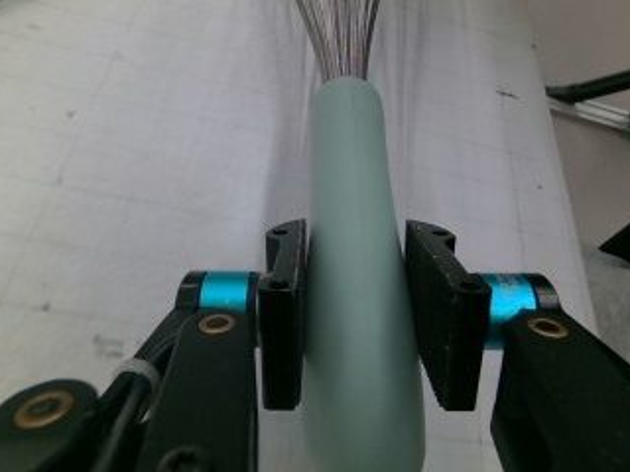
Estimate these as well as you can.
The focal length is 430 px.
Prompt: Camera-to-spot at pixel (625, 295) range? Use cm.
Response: 28 centimetres

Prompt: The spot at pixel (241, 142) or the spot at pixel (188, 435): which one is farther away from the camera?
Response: the spot at pixel (241, 142)

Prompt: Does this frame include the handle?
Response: yep

